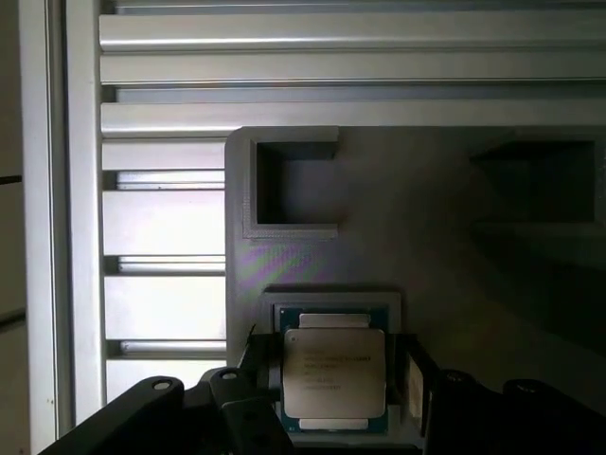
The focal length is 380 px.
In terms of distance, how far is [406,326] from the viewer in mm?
166

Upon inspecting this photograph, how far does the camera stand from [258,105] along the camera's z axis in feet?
0.558

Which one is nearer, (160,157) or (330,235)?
(330,235)

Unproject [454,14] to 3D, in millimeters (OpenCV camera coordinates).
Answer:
(68, -98, 168)

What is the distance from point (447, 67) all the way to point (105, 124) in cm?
15.9

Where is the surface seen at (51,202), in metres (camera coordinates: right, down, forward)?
(-0.118, -0.014, 0.173)

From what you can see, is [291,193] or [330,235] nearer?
[330,235]

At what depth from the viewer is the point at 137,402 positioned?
0.089 metres

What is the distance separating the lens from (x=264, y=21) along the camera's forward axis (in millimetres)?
169

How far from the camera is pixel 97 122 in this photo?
0.172 metres

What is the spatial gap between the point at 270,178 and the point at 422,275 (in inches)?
3.11

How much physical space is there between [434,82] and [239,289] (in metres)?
0.128

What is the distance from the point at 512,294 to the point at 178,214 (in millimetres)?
155

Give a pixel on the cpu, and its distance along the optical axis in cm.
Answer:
(333, 373), 15.3 cm

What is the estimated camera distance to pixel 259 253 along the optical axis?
0.543 ft

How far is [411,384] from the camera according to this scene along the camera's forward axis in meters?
0.132

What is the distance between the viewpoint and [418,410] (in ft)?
0.391
